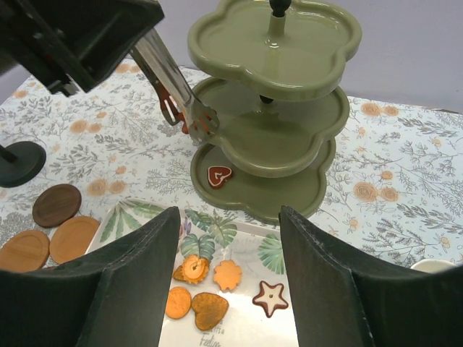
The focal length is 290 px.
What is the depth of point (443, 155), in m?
0.52
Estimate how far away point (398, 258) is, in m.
0.43
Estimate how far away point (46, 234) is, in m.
0.50
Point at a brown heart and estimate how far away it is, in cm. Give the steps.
Location: (210, 306)
Endpoints: (192, 304), (221, 318)
Apparent span = sqrt((221 - 192)**2 + (318 - 304)**2) = 32 px
Actual span ~ 4.7 cm
Depth = focal length * actual span / apparent span = 290 * 4.7 / 32 = 42.6 cm
